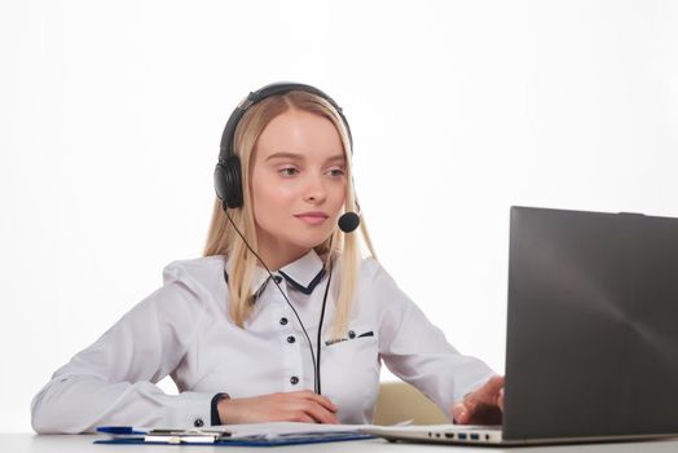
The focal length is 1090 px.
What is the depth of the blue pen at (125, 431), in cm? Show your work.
Edges: (96, 430), (147, 431)
Real size across the view ≈ 6.3 cm
Apparent size = √((147 - 96)² + (431 - 430)²) = 51 px
Depth = focal length · real size / apparent size = 1090 · 6.3 / 51 = 134.6 cm
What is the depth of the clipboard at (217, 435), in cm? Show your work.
Edges: (104, 436), (371, 438)
Real size across the view ≈ 30.2 cm
Apparent size = √((371 - 104)² + (438 - 436)²) = 267 px
Depth = focal length · real size / apparent size = 1090 · 30.2 / 267 = 123.3 cm
